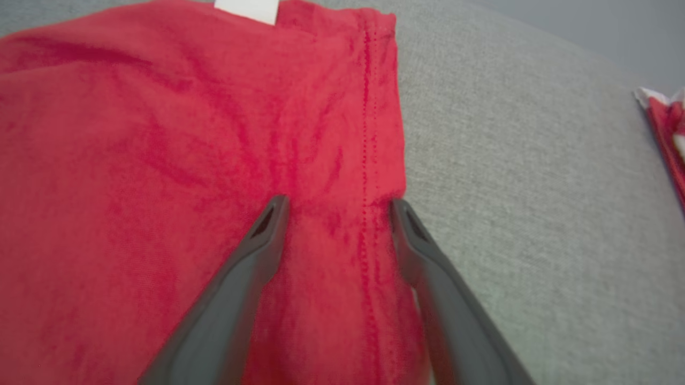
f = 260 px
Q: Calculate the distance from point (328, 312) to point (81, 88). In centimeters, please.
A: 12.9
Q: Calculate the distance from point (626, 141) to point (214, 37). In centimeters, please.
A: 21.6
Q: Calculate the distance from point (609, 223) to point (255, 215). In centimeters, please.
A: 14.8
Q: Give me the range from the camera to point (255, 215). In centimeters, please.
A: 9.3
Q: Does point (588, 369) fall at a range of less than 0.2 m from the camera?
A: Yes.
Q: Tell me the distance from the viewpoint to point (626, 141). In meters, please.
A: 0.133
